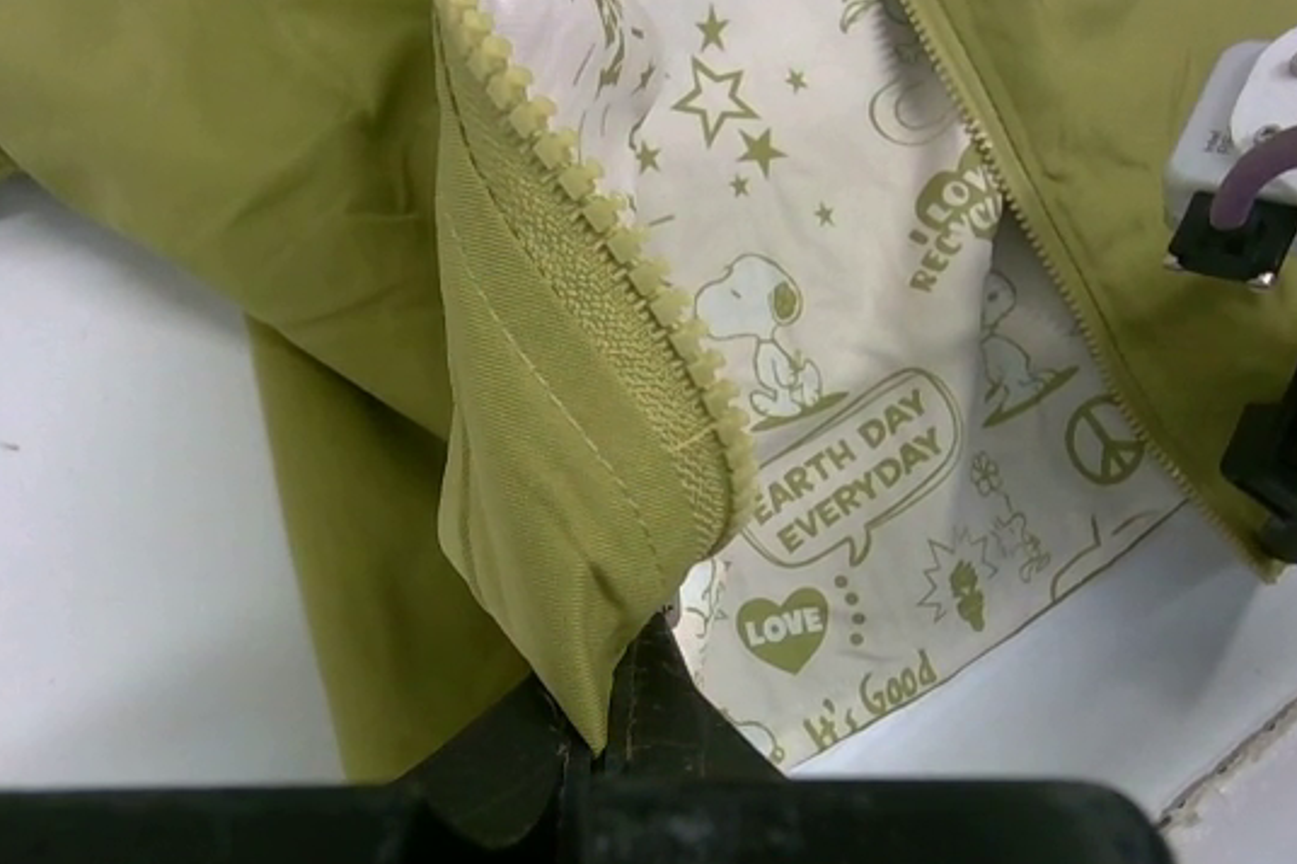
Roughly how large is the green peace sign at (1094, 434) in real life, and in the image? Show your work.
True span ≈ 3.1 cm
Edges: (1077, 409), (1126, 481)
Apparent span = √((1126 - 1077)² + (481 - 409)²) = 87 px
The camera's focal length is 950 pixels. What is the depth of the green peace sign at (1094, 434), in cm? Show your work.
Depth = focal length × true span / apparent span = 950 × 3.1 / 87 = 33.9 cm
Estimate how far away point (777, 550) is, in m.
0.285
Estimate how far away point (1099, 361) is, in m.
0.314
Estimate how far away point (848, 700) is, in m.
0.290
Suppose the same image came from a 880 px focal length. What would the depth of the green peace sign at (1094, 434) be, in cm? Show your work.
Depth = focal length × true span / apparent span = 880 × 3.1 / 87 = 31.4 cm
